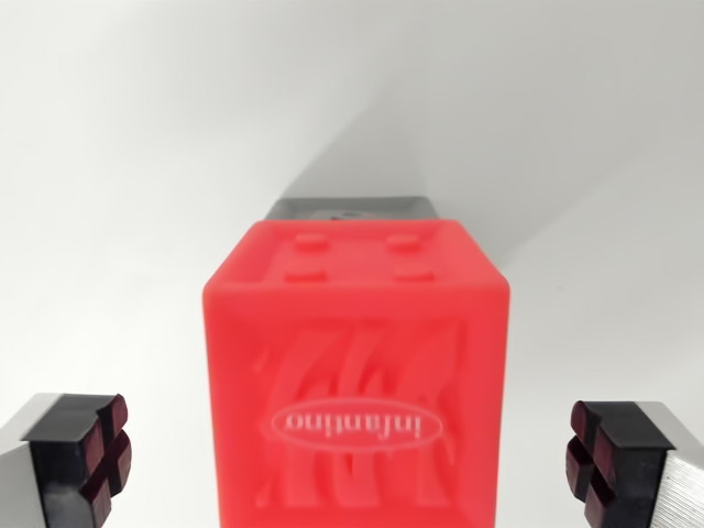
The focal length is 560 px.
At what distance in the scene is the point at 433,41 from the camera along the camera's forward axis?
0.607 feet

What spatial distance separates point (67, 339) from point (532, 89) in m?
0.195

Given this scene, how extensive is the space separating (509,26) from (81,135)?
0.150 m

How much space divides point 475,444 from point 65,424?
2.95 inches

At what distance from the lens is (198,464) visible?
0.232 m

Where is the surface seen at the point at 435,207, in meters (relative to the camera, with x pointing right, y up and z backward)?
(0.027, 0.021, -0.201)

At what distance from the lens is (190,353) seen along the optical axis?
0.218m

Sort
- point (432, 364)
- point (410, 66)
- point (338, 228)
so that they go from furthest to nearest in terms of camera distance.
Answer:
point (410, 66) > point (338, 228) > point (432, 364)

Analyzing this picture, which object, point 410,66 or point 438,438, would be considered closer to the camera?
point 438,438

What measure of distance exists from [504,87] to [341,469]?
138 mm

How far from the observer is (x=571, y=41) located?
18.5cm

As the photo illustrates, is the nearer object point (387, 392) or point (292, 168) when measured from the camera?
point (387, 392)

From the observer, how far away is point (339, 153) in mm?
196

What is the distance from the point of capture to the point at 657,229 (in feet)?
0.665

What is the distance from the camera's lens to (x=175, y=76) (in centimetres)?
18.9

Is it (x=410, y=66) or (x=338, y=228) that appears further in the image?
(x=410, y=66)

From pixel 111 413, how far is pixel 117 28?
5.33 inches

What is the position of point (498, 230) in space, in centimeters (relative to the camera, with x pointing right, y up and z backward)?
(5.0, 1.3, -20.3)

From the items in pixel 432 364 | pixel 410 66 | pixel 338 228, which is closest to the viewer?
pixel 432 364

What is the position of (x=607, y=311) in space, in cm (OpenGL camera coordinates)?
(9.3, -1.7, -21.2)

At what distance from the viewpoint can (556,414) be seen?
0.736ft

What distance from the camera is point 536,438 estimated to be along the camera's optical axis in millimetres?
228

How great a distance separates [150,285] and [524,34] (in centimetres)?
15.9
